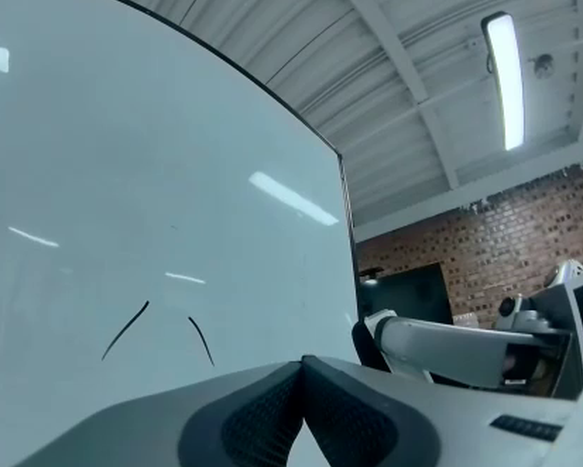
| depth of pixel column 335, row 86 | 1.4 m |
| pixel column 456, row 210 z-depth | 1.9 m |
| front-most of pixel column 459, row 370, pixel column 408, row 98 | pixel column 459, row 370 |
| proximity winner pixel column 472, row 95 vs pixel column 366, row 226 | pixel column 472, row 95 |
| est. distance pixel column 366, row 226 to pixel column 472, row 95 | 1.8 m |
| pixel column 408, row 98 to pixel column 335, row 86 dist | 0.6 m |
